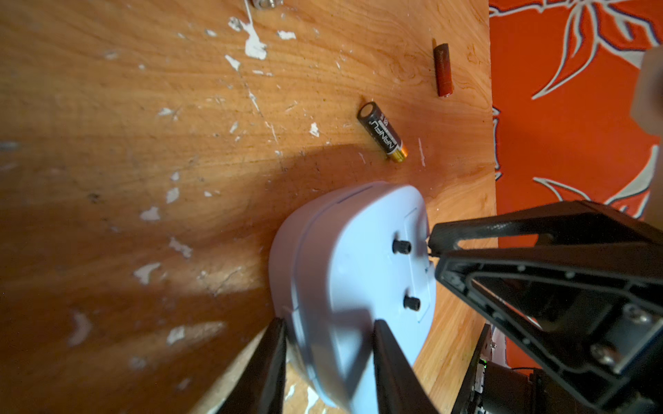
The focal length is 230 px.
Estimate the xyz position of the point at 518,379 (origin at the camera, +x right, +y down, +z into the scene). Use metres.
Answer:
(0.272, 0.251, 0.346)

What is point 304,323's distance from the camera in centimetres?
8.4

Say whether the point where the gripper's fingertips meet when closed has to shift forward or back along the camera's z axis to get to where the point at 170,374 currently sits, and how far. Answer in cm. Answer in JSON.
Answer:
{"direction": "back", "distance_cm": 1.9}

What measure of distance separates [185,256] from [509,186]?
0.662 metres

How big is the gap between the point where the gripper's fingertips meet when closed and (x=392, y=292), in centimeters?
2.9

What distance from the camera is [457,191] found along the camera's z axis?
0.306m

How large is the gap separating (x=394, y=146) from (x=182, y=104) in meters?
0.126

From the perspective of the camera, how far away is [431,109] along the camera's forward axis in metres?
0.244

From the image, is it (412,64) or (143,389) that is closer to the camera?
(143,389)

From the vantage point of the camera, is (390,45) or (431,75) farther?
(431,75)

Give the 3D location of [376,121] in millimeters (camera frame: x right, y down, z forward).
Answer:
(26, -47, 147)

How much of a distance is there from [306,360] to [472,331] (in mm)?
377

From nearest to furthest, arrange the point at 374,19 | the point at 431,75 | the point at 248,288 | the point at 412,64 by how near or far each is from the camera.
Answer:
the point at 248,288, the point at 374,19, the point at 412,64, the point at 431,75

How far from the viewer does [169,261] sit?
0.077 m

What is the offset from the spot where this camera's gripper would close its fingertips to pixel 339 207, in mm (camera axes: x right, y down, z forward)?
(1, -48, 0)

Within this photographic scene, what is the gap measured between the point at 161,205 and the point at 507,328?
0.166 metres

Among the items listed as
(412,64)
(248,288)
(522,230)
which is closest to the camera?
(248,288)

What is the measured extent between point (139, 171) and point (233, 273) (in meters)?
0.046

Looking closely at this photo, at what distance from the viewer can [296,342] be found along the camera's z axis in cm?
8.6

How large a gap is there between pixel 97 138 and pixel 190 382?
0.079 m

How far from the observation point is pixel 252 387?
0.208 ft

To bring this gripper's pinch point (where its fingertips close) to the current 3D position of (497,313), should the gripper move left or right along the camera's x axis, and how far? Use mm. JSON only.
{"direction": "right", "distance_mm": 86}

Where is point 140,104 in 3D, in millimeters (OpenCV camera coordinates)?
(-60, -28, 71)

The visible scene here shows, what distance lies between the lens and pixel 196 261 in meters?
0.083

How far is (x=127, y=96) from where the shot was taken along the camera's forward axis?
2.73 inches

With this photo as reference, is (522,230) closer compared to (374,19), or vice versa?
(522,230)

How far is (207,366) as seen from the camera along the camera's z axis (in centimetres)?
8.5
